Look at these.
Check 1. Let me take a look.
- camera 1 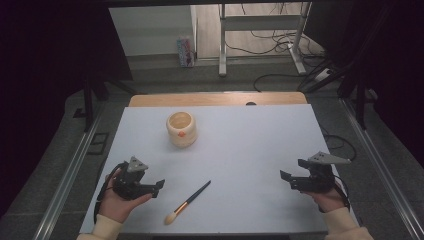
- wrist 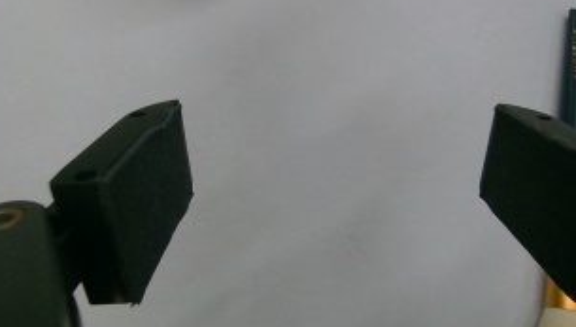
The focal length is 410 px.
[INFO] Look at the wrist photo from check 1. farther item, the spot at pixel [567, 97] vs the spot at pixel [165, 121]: The spot at pixel [567, 97]
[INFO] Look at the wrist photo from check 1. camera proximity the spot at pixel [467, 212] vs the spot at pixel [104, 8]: The spot at pixel [467, 212]
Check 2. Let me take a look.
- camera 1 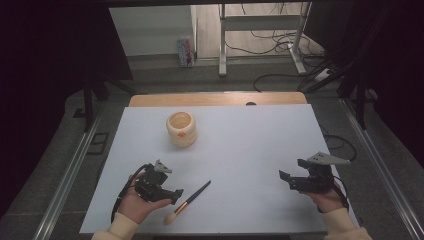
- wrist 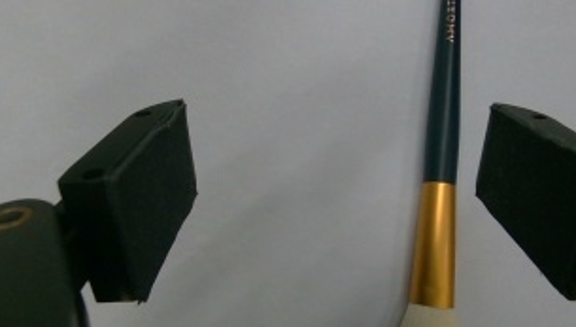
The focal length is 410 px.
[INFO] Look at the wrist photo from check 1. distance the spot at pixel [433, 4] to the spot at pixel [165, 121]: 17.7 cm
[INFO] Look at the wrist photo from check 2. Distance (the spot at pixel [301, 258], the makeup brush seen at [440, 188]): 6.2 cm
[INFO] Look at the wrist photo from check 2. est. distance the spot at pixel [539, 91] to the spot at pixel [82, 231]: 18.1 cm
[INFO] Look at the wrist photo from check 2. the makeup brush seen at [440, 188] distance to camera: 15.9 cm
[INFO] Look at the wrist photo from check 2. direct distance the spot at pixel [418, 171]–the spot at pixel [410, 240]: 2.9 cm
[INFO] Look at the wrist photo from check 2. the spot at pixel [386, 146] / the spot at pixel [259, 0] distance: 8.4 cm
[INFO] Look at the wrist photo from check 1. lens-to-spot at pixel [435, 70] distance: 20.2 cm
